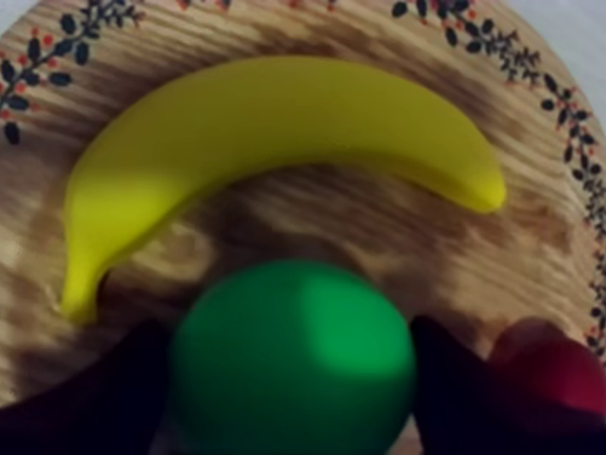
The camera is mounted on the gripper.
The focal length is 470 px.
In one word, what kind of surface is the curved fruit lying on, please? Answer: Tray
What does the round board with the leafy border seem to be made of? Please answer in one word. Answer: Wood
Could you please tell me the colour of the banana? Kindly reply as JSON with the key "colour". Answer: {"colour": "yellow"}
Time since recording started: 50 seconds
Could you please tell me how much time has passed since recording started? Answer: 50 seconds
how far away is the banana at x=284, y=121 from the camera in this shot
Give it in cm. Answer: 12.8
